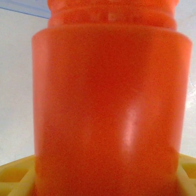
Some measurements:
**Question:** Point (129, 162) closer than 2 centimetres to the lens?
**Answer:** no

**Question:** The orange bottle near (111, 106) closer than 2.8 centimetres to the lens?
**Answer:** no

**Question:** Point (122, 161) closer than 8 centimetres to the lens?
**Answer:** yes

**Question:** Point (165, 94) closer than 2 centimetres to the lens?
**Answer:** no

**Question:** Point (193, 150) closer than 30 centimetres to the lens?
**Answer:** yes

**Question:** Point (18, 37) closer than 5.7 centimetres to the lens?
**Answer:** no

